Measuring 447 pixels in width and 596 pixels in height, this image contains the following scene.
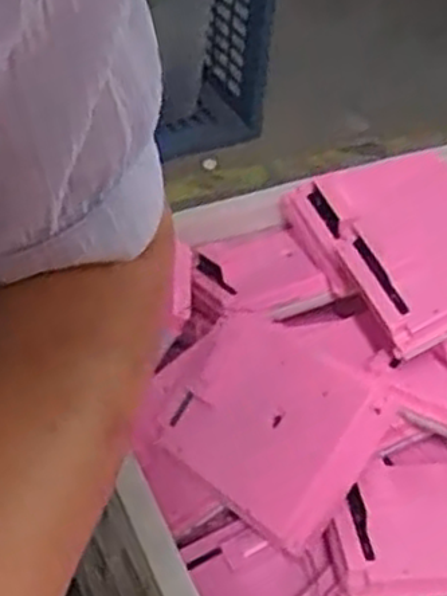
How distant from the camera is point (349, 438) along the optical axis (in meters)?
0.65

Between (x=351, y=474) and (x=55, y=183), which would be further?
(x=351, y=474)

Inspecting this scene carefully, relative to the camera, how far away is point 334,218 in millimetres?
820

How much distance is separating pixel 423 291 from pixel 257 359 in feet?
0.43

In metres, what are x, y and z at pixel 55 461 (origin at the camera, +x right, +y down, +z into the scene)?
(-0.053, 0.052, 0.299)

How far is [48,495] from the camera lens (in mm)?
290

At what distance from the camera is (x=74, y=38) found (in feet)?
0.88

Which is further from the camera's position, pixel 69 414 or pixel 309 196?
pixel 309 196

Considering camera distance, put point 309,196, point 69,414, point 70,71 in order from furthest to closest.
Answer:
point 309,196
point 69,414
point 70,71

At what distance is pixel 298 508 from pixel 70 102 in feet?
1.46

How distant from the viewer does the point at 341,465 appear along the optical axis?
65.3 cm

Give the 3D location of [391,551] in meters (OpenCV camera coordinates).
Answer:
(0.109, 0.165, 0.617)

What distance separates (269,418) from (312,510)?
2.84 inches

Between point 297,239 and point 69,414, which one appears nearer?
point 69,414

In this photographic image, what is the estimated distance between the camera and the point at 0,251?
31.8 centimetres

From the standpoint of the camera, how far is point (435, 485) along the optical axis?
0.69 metres

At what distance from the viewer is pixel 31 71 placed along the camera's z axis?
0.27m

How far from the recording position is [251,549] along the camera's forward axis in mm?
683

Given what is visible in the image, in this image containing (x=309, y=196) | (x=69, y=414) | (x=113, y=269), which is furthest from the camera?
(x=309, y=196)

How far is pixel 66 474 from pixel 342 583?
0.37 meters

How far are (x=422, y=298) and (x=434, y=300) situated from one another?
0.033ft

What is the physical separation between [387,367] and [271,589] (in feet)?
0.65

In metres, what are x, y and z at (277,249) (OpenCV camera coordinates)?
(0.050, -0.046, 0.899)
